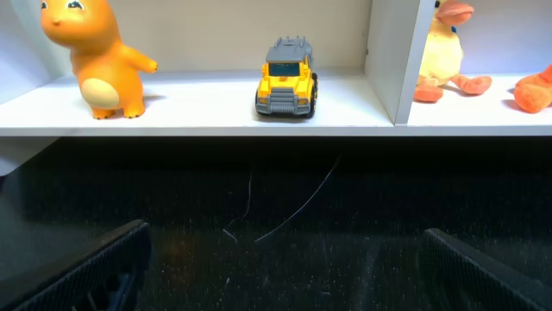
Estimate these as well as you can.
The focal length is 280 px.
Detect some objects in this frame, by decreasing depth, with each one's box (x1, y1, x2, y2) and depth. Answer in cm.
yellow duck plush: [414, 0, 492, 103], 32.2 cm
orange dinosaur toy: [41, 0, 158, 119], 29.8 cm
yellow toy truck: [255, 37, 318, 118], 28.0 cm
orange dinosaur toy: [514, 66, 552, 113], 27.5 cm

